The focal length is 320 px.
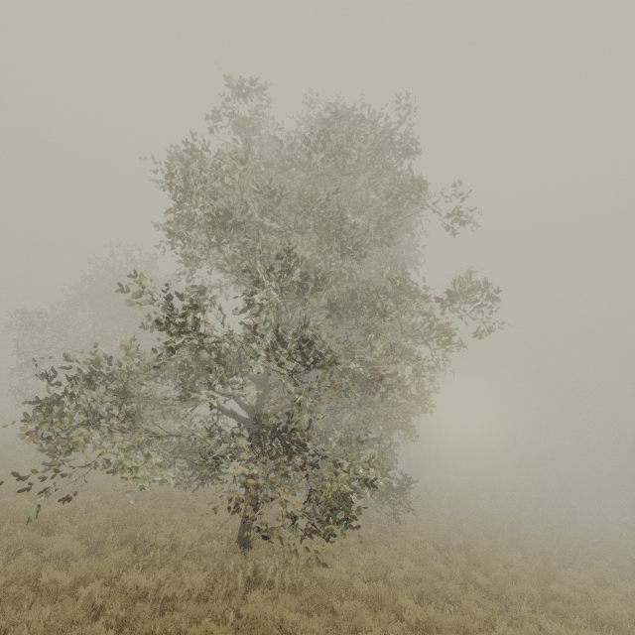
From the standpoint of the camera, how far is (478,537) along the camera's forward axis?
55.6 feet

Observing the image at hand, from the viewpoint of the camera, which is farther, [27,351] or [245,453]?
[27,351]

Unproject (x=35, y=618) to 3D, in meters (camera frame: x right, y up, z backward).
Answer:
(-4.47, -4.77, -5.03)

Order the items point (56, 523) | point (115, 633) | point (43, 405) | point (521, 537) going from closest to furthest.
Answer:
point (115, 633)
point (43, 405)
point (56, 523)
point (521, 537)

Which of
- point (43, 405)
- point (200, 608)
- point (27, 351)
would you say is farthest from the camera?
point (27, 351)

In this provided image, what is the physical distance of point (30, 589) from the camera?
19.5 ft

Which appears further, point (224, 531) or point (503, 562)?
point (503, 562)

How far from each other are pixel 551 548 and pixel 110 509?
20105 mm

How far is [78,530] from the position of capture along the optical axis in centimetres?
909

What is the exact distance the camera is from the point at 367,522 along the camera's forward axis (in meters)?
16.0

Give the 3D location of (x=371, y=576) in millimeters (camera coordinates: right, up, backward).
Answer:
(1476, -7080, -8664)

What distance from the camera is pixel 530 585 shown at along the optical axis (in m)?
9.41

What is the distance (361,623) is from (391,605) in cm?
150

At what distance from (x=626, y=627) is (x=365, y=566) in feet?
20.7

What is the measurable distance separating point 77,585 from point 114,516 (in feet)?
15.7

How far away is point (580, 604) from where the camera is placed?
926 centimetres

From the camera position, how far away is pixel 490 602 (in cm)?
870

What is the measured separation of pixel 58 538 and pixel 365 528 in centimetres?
1174

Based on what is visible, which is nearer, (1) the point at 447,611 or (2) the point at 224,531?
(1) the point at 447,611

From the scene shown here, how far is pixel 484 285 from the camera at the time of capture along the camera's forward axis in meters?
10.4

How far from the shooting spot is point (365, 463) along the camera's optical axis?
622 cm
